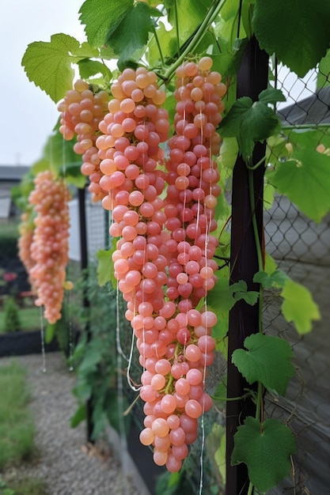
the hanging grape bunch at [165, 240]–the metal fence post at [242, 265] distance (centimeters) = 11.7
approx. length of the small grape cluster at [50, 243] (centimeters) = 40.6
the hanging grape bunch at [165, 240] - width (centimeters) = 13.1
